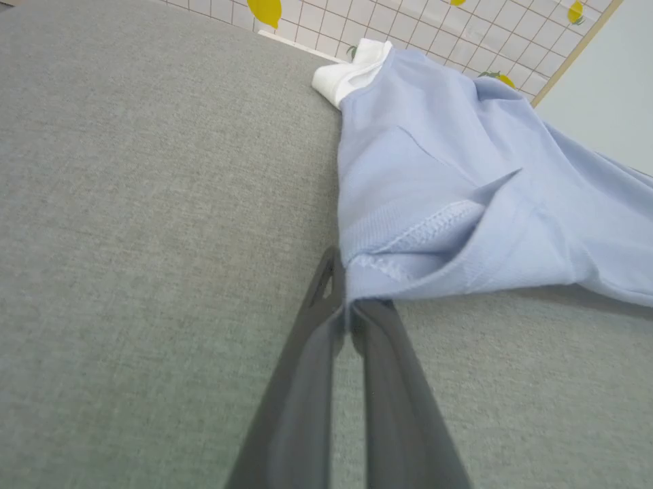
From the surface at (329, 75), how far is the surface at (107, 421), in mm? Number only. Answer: 259
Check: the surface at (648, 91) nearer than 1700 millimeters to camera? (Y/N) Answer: Y.
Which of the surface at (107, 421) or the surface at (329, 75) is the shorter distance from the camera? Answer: surface at (107, 421)
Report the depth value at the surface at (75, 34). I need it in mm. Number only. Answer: 237
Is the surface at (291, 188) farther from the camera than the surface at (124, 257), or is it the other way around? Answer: surface at (291, 188)
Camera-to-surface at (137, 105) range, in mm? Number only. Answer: 200
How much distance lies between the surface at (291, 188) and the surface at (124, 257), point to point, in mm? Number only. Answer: 90
